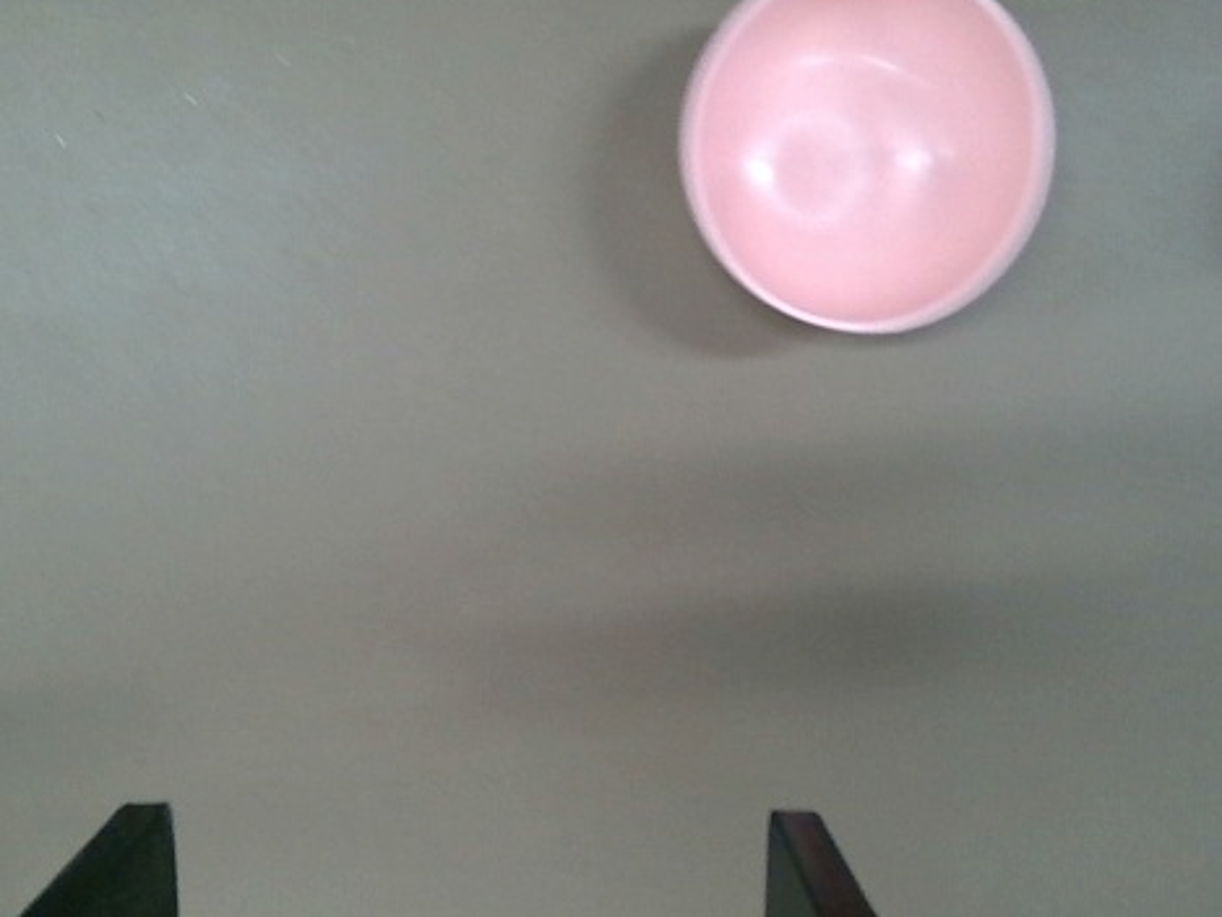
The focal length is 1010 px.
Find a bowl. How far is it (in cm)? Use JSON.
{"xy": [868, 128], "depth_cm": 41.0}
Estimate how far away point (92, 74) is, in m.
0.41
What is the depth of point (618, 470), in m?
0.44
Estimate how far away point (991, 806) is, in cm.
46.4
